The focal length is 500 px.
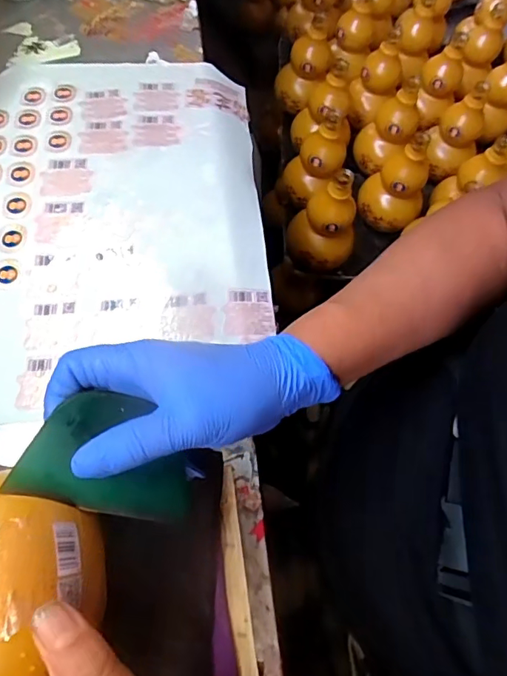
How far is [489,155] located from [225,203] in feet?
1.535

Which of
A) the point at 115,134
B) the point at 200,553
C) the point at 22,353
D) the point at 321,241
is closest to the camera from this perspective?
the point at 200,553

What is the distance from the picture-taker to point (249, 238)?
0.451m

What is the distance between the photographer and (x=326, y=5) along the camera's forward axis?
0.935m

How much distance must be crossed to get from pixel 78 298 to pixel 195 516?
8.25 inches

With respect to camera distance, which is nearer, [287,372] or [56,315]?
[287,372]

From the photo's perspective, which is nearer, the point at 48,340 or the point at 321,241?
the point at 48,340

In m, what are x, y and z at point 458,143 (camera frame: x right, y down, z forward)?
(0.336, -0.320, 0.821)

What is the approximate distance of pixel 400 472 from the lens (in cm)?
34.4

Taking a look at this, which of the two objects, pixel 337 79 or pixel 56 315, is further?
pixel 337 79

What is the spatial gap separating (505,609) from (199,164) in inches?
16.55

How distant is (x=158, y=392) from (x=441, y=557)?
0.639 feet

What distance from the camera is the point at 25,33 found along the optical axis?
541 mm

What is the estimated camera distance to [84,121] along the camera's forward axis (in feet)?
1.588

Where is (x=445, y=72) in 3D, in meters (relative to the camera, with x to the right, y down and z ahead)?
(0.321, -0.445, 0.837)

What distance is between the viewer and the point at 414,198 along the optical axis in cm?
77.2

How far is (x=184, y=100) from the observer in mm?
509

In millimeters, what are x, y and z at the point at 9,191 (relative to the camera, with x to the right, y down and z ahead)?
(-221, -133, 445)

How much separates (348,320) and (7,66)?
0.474 meters

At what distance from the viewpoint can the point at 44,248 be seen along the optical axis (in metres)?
0.428

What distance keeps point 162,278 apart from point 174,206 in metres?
0.081

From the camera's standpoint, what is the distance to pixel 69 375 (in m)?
0.259

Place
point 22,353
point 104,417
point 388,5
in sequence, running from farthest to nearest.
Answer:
point 388,5 → point 22,353 → point 104,417
